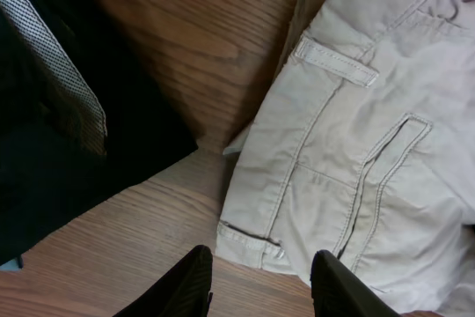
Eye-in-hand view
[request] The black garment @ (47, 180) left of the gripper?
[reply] Yes
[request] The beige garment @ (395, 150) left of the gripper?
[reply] No
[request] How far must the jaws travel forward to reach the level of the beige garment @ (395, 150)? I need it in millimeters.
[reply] Approximately 117mm
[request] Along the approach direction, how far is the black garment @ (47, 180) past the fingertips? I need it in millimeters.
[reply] Approximately 78mm
